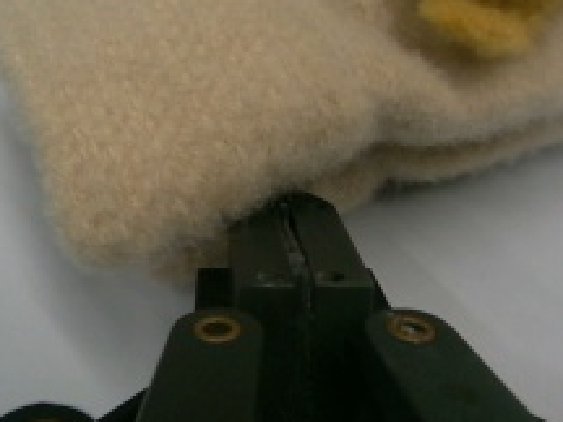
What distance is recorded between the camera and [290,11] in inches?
3.78

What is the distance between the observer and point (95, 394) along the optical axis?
10.6 centimetres

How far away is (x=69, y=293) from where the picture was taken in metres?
0.12

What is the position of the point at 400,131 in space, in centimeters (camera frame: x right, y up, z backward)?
(1.9, 1.3, -9.6)

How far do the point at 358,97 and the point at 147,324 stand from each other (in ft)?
0.20

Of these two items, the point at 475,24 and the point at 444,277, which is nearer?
the point at 475,24

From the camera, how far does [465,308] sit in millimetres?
116

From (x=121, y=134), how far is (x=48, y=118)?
0.01 m

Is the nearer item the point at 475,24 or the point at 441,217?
the point at 475,24

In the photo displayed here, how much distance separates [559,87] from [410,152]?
0.03 m

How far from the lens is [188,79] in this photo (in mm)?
89

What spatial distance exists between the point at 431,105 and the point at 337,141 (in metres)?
0.02

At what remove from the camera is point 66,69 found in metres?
0.09

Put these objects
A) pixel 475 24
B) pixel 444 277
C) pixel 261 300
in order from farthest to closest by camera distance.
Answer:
pixel 444 277 → pixel 475 24 → pixel 261 300

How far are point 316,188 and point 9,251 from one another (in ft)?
0.23

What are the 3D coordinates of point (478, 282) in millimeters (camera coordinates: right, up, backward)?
(39, -14, -118)

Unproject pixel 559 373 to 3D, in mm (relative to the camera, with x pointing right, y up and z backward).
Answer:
(51, -30, -110)

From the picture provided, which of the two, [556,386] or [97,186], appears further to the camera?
[556,386]

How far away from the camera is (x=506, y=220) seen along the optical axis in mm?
125

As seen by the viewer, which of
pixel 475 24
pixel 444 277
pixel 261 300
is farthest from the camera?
pixel 444 277

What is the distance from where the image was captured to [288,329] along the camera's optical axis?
0.244ft

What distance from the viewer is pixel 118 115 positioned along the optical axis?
3.42 inches

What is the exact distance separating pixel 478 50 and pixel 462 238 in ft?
0.14
